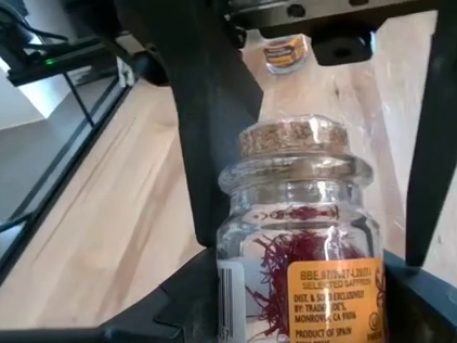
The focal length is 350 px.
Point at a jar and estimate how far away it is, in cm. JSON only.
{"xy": [302, 278], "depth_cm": 6.9}
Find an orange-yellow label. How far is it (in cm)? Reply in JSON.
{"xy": [336, 287], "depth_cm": 6.9}
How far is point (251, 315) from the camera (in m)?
0.072
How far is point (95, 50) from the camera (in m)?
0.515
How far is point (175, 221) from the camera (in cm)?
23.9
